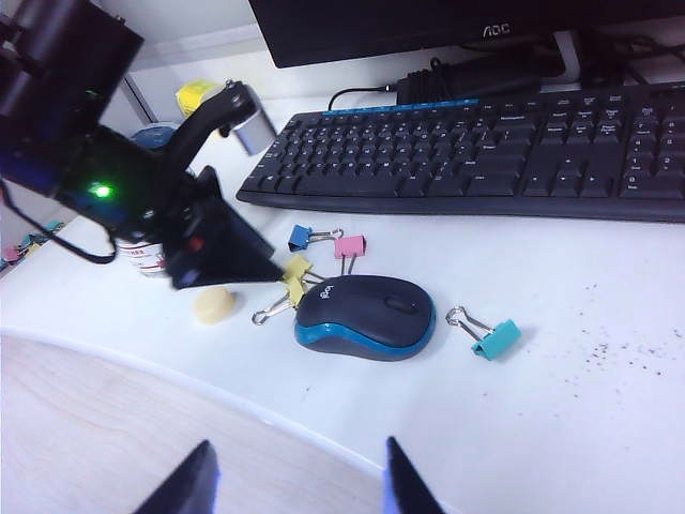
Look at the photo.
Of the monitor and the mouse, the one nearer the lens is the mouse.
The width across the mouse works out to 2.1 inches.
End to end, the mouse spans about 3.7 inches.
